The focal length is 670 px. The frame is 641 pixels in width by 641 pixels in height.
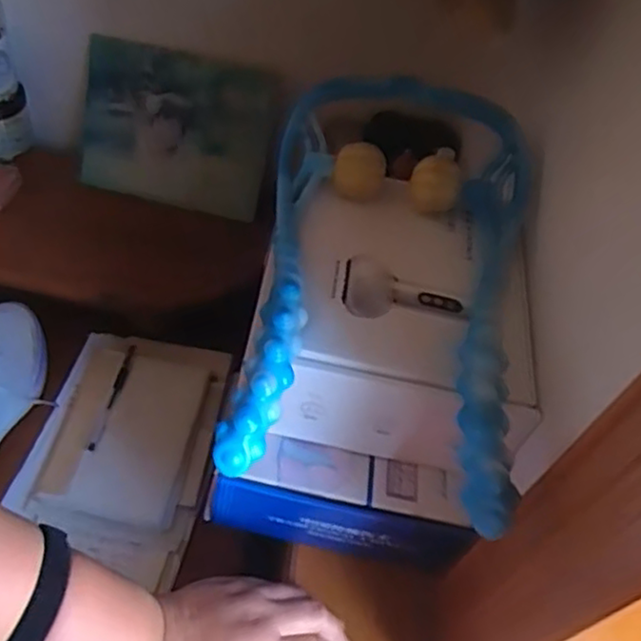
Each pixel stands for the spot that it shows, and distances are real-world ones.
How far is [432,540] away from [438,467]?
5.1 cm

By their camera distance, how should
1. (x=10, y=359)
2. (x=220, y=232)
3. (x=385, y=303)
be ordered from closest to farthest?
(x=385, y=303) → (x=10, y=359) → (x=220, y=232)

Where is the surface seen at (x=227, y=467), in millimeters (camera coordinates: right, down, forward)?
(-52, 80, 372)

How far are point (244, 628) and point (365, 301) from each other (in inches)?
9.08

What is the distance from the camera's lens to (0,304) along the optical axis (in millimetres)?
821

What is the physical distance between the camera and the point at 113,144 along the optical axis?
0.881m

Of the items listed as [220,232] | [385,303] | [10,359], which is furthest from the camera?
[220,232]

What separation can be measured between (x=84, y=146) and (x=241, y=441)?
2.210ft

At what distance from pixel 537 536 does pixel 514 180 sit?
0.277 metres

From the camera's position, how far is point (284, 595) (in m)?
0.481

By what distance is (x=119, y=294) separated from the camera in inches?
32.52

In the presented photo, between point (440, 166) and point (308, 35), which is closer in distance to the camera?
point (440, 166)

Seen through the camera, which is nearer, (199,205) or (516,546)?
(516,546)

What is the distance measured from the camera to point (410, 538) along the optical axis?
508 millimetres

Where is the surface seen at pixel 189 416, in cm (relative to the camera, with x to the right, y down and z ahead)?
(-16.2, 11.5, 81.7)

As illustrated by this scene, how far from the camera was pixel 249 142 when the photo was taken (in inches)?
35.02

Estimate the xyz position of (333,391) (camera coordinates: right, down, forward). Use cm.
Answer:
(0.7, 4.6, 45.3)

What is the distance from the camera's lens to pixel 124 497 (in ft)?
2.444

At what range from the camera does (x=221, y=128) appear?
2.892ft

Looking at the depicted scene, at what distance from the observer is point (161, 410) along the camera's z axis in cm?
81.5

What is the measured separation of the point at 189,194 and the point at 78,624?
637 mm

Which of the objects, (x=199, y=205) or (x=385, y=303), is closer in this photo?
(x=385, y=303)

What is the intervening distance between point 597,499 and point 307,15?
26.37 inches
